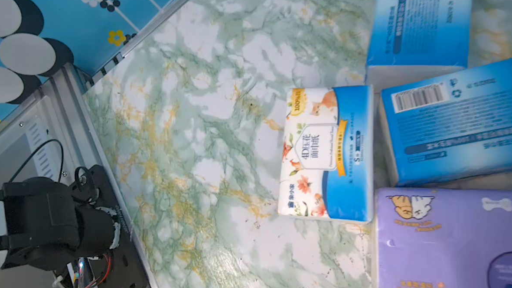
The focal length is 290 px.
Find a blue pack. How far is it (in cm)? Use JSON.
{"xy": [469, 122], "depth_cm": 25.7}
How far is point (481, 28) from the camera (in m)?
0.34
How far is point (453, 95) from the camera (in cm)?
26.5
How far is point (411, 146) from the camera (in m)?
0.27
